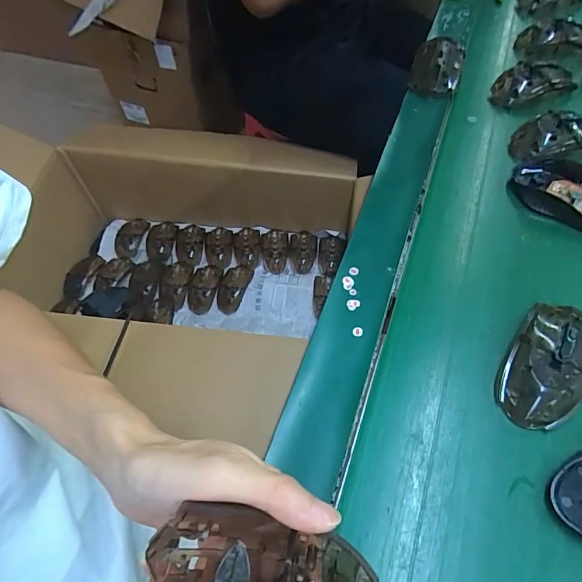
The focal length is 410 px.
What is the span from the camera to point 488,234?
368 millimetres

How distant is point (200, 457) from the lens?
196mm

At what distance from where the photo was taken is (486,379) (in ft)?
0.924

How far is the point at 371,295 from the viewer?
1.110 ft

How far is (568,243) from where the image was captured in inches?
13.91

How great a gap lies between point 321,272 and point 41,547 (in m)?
0.648

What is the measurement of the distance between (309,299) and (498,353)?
22.00 inches

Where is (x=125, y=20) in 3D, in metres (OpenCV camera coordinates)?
(-0.419, -0.693, 1.189)

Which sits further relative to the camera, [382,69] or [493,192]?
[382,69]

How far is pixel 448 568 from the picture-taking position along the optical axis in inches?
8.51

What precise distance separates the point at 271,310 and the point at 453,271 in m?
0.523

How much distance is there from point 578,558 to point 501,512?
4.8 cm

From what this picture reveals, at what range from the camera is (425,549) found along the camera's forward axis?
0.733ft

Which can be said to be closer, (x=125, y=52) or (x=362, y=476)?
(x=362, y=476)

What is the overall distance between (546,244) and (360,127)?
2.676 feet

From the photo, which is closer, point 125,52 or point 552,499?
point 552,499

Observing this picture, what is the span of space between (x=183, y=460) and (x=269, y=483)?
0.044 metres

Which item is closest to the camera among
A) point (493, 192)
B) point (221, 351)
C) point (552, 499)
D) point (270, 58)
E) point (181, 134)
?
point (552, 499)

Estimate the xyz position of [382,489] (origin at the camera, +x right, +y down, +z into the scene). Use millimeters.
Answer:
(60, 130, 247)

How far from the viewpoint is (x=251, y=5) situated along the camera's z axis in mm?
684

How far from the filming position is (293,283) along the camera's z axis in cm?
86.6

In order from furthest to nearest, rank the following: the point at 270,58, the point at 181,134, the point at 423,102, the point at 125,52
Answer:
1. the point at 125,52
2. the point at 270,58
3. the point at 181,134
4. the point at 423,102

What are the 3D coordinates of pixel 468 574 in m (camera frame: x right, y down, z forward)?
(0.105, 0.167, 0.213)
